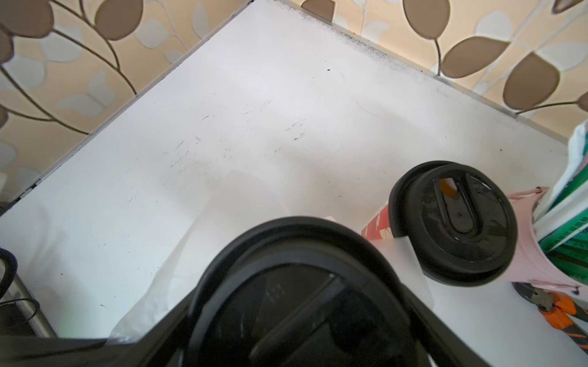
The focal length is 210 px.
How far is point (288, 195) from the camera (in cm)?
34.3
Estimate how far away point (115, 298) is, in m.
0.295
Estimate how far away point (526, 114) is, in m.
0.386
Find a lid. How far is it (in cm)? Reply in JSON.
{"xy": [454, 213], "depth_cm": 15.0}
